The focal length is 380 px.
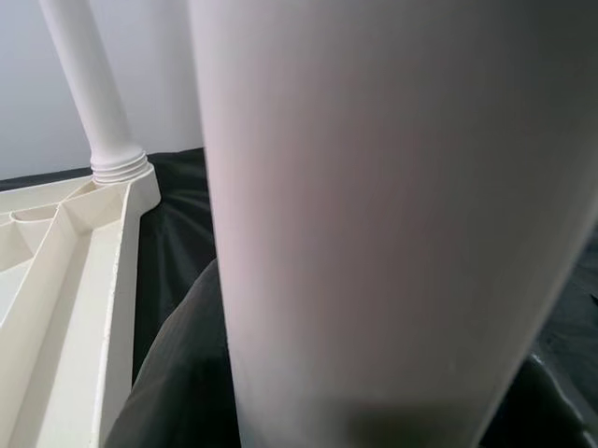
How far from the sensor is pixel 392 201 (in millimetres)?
44

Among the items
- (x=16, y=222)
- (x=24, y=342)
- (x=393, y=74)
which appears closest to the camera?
(x=393, y=74)

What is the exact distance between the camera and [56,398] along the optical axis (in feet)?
0.65

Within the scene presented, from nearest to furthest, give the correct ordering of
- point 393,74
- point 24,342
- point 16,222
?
point 393,74 < point 24,342 < point 16,222

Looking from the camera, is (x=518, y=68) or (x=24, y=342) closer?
(x=518, y=68)

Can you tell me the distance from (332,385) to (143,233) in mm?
348

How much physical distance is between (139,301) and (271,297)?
25.5 centimetres

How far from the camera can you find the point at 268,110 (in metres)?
0.04

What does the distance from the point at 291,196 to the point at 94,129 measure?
1.158 feet

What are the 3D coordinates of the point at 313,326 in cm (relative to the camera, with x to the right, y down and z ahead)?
(0.2, 1.5, 5.2)

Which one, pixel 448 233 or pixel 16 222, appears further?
pixel 16 222

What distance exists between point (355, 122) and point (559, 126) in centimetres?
2.3

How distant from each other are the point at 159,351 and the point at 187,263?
0.27m

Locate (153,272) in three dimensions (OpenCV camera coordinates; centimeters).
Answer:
(-12.2, 4.3, 31.1)

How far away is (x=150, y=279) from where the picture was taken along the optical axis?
301mm

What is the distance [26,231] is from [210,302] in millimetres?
335

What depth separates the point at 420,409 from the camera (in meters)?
0.06

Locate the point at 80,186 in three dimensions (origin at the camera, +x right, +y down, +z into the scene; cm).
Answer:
(-21.2, -3.2, 36.2)

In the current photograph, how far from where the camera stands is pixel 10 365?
0.674ft

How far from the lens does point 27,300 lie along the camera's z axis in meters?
0.24

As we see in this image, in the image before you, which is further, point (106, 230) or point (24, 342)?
point (106, 230)

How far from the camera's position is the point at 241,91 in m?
0.04

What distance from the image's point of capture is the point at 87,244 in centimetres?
33.3
